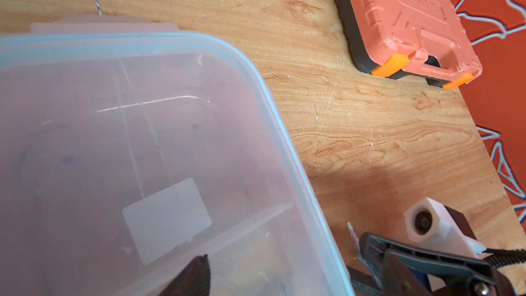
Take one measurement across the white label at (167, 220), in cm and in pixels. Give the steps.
Physical size ≈ 3.5 cm
Edge pixels: (155, 193), (178, 244)
Apparent size = sqrt((178 - 155)^2 + (244 - 193)^2) = 56 px
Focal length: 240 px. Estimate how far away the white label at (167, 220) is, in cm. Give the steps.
Distance from the camera = focal length * physical size / apparent size = 240 * 3.5 / 56 = 15.0 cm
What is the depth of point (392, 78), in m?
0.34
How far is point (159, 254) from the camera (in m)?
0.15
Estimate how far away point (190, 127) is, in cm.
18.3
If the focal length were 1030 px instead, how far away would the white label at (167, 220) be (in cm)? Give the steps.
Distance from the camera = focal length * physical size / apparent size = 1030 * 3.5 / 56 = 64.4 cm
